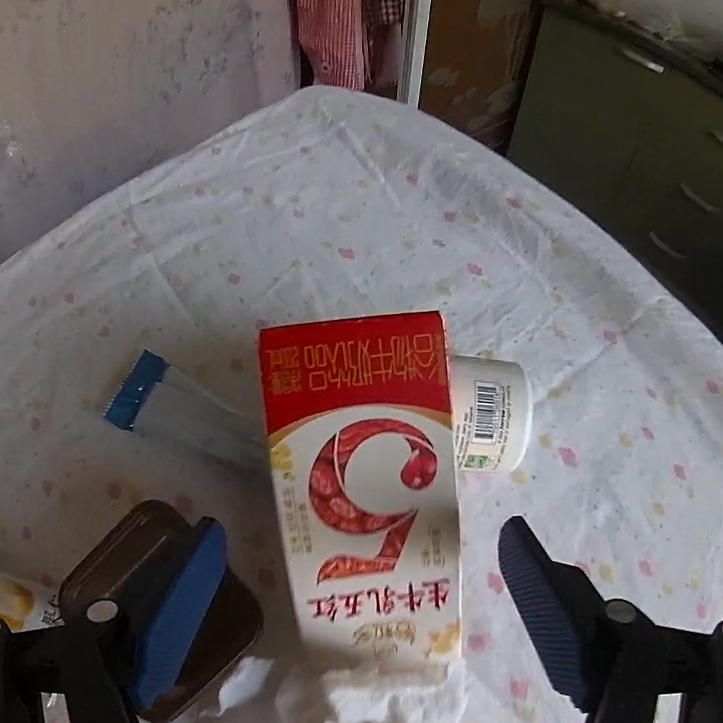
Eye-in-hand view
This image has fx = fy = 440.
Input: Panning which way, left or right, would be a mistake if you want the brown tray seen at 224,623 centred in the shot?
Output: Right.
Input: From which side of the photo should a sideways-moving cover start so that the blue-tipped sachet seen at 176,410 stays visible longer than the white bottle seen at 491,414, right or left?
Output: Right.
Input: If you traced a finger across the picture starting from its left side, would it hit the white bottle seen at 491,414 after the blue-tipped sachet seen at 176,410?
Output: Yes.
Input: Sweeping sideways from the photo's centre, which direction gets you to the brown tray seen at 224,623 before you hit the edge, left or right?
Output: Left.
